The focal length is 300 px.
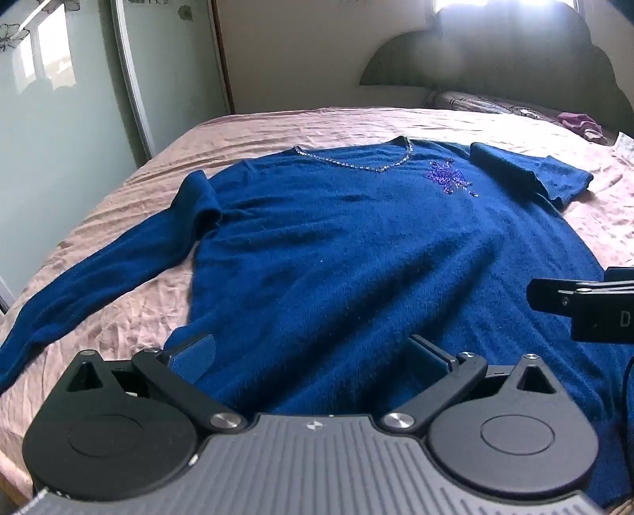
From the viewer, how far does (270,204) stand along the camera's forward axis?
330mm

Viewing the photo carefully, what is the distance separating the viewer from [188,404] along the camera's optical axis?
66 mm

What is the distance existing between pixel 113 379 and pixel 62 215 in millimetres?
810

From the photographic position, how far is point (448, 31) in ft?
3.329

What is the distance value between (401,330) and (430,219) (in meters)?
0.148

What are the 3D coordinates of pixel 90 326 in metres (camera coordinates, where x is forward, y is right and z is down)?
(0.211, -0.204, 0.054)

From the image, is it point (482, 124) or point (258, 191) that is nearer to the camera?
point (258, 191)

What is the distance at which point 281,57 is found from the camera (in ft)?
4.166

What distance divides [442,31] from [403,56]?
27.7cm

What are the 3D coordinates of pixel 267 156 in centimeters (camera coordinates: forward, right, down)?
(44.6, -7.3, -17.7)

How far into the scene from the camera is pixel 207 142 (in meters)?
0.579

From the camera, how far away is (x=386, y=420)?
6.2 centimetres

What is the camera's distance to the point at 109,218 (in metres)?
0.353

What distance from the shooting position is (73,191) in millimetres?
602

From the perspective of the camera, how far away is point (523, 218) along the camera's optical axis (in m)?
0.257

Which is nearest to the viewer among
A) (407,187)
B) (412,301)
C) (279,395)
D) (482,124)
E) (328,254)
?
(279,395)

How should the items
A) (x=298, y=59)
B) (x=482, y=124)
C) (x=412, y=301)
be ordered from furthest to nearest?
(x=298, y=59)
(x=482, y=124)
(x=412, y=301)

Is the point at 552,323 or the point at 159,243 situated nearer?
the point at 552,323

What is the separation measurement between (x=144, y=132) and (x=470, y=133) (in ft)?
3.217

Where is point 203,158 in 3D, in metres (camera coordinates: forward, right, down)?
(0.496, -0.203, -0.202)

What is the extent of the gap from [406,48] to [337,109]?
908 mm

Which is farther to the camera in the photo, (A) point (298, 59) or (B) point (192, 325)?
(A) point (298, 59)

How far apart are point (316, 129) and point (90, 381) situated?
23.02 inches
